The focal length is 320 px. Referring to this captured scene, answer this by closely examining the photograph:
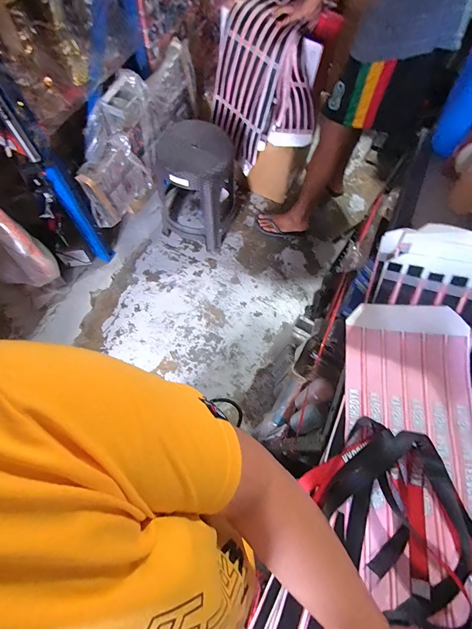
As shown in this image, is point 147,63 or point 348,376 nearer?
point 348,376

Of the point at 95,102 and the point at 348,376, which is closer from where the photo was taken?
the point at 348,376

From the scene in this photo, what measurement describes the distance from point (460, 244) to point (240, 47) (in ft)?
3.977

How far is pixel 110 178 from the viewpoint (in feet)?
4.048

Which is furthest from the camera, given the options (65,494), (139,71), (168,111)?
(168,111)

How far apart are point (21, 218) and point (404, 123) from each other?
83.81 inches

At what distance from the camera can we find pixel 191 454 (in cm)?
22.1

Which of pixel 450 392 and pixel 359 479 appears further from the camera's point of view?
pixel 450 392

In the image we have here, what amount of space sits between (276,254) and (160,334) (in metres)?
0.688

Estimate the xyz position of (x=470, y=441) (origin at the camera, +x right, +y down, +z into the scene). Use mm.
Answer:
(378, 206, 515)

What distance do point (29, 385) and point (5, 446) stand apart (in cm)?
2.6

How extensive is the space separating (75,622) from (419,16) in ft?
4.736

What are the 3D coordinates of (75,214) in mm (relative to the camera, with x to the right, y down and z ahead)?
(-660, -412, 1313)

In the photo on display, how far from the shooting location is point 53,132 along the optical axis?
98.4 cm

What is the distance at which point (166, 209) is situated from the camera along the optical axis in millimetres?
1594

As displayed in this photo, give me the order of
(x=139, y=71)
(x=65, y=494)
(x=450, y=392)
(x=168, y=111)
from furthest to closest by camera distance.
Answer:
(x=168, y=111) > (x=139, y=71) > (x=450, y=392) > (x=65, y=494)

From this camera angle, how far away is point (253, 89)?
51.30 inches

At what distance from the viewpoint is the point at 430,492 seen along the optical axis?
1.602ft

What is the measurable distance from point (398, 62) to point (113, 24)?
36.53 inches

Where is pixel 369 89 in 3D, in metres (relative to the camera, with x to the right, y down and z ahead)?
(0.470, -0.793, 1.124)

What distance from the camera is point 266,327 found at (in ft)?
4.765

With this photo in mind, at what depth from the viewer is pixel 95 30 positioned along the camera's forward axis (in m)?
1.018

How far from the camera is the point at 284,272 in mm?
1576
